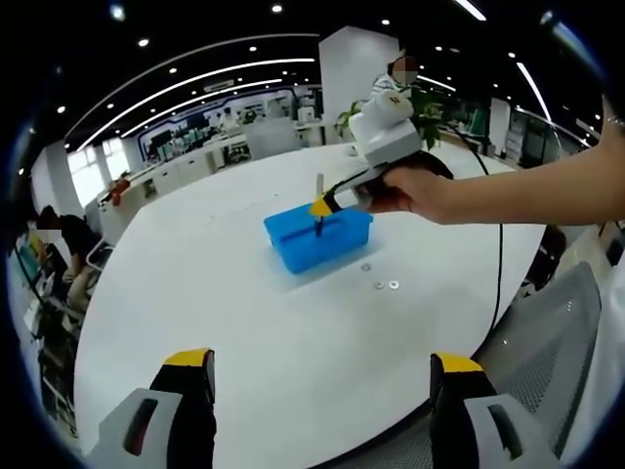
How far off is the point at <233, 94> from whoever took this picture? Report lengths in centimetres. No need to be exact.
365 centimetres
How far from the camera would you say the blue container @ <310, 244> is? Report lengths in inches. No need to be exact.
12 inches
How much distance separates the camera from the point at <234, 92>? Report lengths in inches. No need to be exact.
143 inches
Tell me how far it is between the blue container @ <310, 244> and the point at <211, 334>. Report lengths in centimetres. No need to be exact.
20 centimetres
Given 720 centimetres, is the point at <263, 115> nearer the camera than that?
yes
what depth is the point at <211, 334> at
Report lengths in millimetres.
249 millimetres
